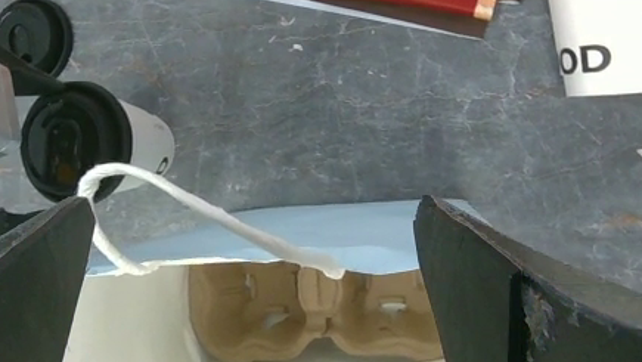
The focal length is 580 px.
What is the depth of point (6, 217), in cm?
28.3
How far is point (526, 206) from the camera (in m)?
0.43
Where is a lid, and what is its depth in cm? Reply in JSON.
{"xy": [77, 129], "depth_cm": 39.9}
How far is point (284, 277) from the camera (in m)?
0.47
